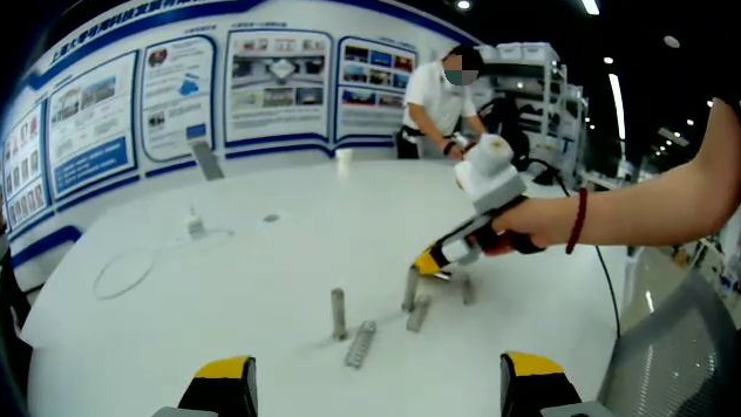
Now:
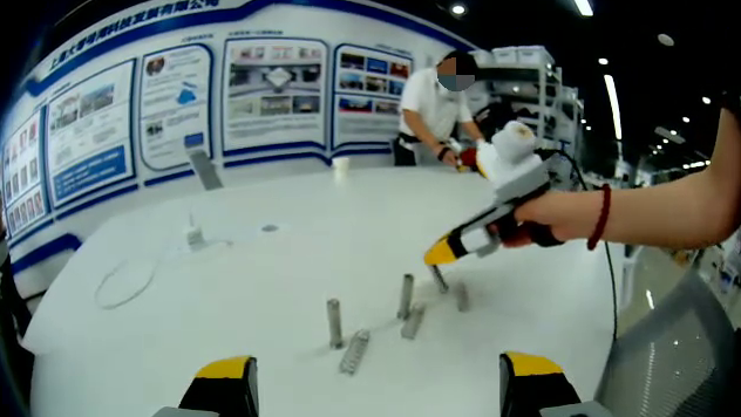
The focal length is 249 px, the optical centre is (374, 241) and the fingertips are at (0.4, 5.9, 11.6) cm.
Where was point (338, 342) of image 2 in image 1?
[341, 334]
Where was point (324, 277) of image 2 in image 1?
[325, 269]
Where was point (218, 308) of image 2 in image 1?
[218, 300]
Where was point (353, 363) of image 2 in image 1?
[359, 357]
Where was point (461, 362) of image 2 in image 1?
[464, 357]
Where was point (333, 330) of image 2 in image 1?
[337, 322]
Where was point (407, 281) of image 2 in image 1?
[412, 272]
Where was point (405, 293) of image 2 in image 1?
[410, 284]
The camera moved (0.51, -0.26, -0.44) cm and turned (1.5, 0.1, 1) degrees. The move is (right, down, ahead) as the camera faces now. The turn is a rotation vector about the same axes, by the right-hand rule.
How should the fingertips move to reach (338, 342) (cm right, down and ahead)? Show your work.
Match in image 1: (341, 334)
Lens distortion: small
Without the rotation = (341, 334) rotated by (-1.5, -0.1, -1) degrees = (342, 342)
Disparity in x = 342 - 338 = 4 px, too small to triangulate
Depth ≈ 23.6 cm
Right of the camera ≈ -3.6 cm
Down from the camera ≈ 10.3 cm
Offset = (right, down, depth) - fingertips = (-3.6, 10.3, 23.6) - (0.4, 5.9, 11.6) = (-4.0, 4.4, 12.0) cm
Between the fingers? no
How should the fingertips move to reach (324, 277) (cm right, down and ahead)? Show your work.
Match in image 1: (325, 269)
Lens distortion: small
Without the rotation = (325, 269) rotated by (-1.5, -0.1, -1) degrees = (325, 276)
Disparity in x = 325 - 324 = 1 px, too small to triangulate
Depth ≈ 35.8 cm
Right of the camera = (x - centre x) × depth / focal length = (324 - 374) × 35.8 / 249 = -7.2 cm
Down from the camera = (y - centre y) × depth / focal length = (277 - 241) × 35.8 / 249 = 5.2 cm
Offset = (right, down, depth) - fingertips = (-7.2, 5.2, 35.8) - (0.4, 5.9, 11.6) = (-7.6, -0.7, 24.2) cm
Between the fingers? no
